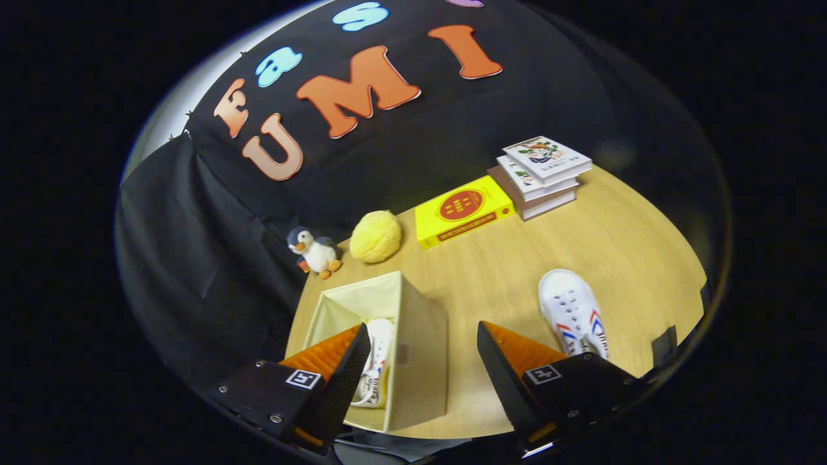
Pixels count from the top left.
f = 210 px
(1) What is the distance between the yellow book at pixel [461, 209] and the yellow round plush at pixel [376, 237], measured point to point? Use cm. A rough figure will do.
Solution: Close to 25 cm.
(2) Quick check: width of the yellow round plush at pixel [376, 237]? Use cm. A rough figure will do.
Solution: Something like 15 cm.
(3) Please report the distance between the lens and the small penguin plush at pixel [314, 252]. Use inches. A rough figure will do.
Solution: That's 27 in.
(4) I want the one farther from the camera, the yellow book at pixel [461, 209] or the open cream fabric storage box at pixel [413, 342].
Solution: The yellow book.
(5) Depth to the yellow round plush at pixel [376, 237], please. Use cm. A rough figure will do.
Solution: 57 cm, roughly.
